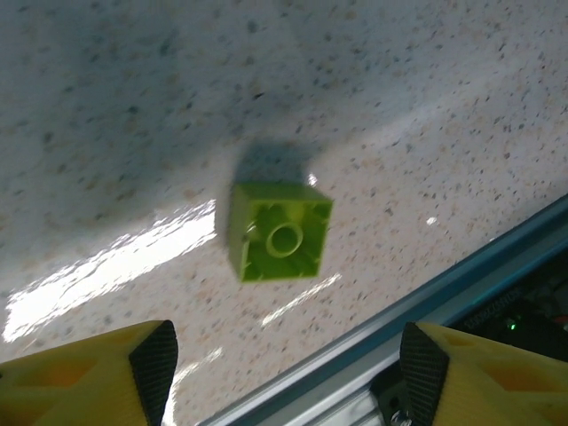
the green lego at (280,231) approach depth from fingertips:
1.6 in
alignment offset from the gripper axis to the green lego at (280,231):
0.1 in left, 0.4 in up
